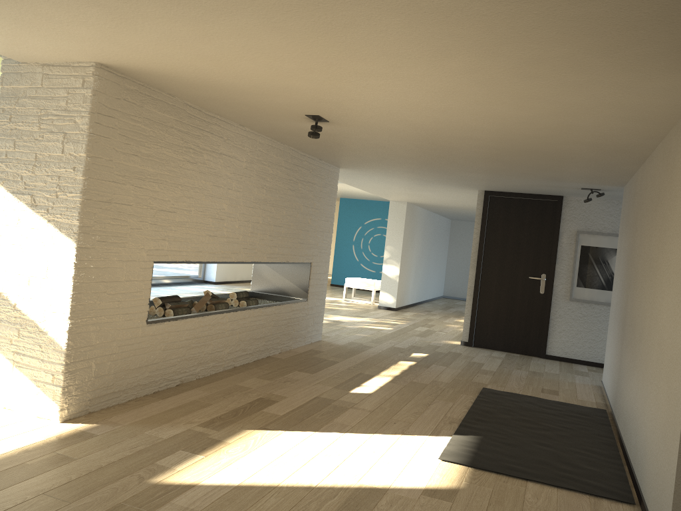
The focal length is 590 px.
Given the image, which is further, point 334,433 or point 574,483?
point 334,433

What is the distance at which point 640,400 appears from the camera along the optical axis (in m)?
3.30

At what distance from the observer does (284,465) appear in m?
2.94

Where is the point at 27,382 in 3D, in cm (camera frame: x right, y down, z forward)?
(-173, 74, 327)

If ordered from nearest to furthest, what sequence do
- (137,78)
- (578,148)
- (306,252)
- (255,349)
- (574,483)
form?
(574,483) < (137,78) < (578,148) < (255,349) < (306,252)

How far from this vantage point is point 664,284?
2.97m

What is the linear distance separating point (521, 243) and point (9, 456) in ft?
19.4

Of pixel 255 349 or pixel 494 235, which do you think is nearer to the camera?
pixel 255 349

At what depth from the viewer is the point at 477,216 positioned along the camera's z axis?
736 cm

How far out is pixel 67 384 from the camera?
3212 mm

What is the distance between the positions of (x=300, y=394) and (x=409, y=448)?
113cm

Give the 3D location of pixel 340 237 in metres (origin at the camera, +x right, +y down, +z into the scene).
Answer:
(0.01, -0.25, 14.55)

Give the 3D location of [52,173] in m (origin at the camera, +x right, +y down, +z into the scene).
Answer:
(-1.58, -0.41, 3.24)

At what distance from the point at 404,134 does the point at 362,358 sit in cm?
252

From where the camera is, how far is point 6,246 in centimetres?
335

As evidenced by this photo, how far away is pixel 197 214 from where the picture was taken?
4182mm

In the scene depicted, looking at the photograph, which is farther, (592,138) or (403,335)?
(403,335)

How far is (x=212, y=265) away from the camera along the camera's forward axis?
38.8 ft

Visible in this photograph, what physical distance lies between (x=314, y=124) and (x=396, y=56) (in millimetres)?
1776

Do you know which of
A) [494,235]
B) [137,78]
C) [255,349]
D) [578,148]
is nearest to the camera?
[137,78]

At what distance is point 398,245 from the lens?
34.4ft

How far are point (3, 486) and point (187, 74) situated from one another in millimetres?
2152

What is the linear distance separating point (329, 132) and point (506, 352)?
4.08 meters
